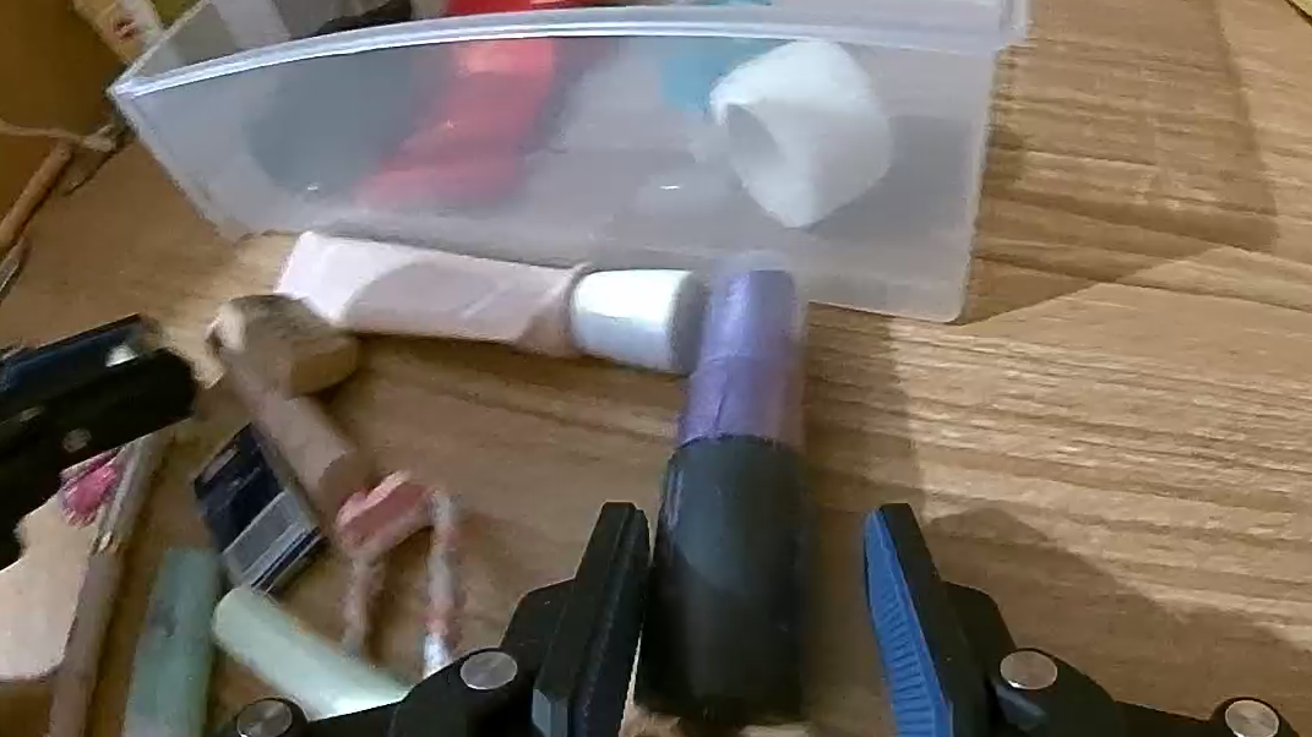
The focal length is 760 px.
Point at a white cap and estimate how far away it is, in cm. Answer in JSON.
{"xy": [630, 316], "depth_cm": 14.8}
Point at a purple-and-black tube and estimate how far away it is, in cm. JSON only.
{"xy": [733, 542], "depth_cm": 11.0}
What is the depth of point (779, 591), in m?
0.108
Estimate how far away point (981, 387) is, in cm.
14.6
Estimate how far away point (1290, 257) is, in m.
0.149
